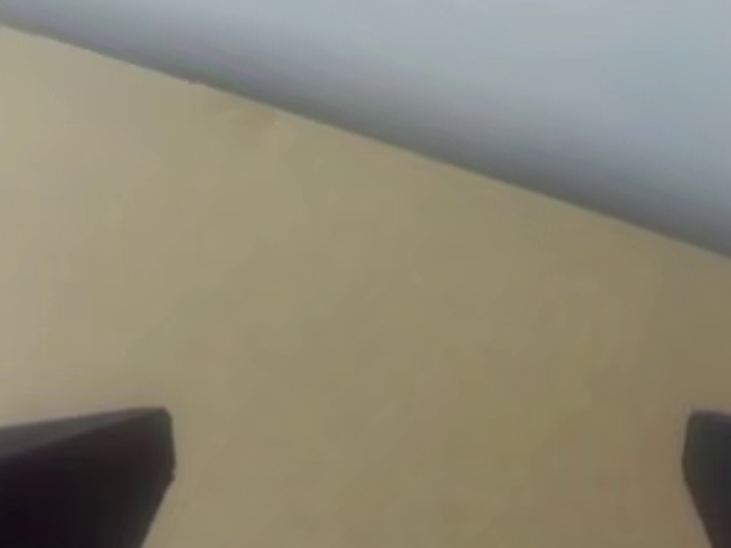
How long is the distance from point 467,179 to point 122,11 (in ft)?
1.136

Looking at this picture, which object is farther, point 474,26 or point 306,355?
point 474,26

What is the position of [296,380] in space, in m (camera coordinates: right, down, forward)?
(-0.029, 0.044, 0.347)

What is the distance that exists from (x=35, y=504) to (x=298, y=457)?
251 millimetres

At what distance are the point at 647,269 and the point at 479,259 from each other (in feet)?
0.274

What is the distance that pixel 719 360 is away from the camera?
1.187ft

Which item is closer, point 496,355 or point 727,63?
point 496,355

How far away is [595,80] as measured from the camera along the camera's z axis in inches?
19.54

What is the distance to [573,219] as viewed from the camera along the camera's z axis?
419 millimetres

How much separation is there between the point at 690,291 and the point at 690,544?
0.439 feet

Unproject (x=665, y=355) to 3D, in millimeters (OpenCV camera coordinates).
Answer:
(133, 38, 363)

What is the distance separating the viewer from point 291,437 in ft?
1.084

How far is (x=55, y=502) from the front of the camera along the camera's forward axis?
0.270 ft

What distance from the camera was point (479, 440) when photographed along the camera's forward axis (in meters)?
0.332

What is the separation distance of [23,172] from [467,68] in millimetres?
280

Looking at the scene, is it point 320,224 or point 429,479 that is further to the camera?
point 320,224

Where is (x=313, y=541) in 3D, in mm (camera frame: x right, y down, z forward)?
(-20, 98, 301)

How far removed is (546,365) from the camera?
1.175ft

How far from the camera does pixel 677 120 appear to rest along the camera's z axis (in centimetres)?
49.0

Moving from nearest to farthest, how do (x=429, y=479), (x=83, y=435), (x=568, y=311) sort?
(x=83, y=435) < (x=429, y=479) < (x=568, y=311)

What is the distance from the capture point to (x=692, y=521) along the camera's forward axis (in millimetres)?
308

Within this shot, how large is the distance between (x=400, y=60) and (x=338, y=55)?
0.154 ft

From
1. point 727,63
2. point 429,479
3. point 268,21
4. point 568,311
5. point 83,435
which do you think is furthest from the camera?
point 268,21
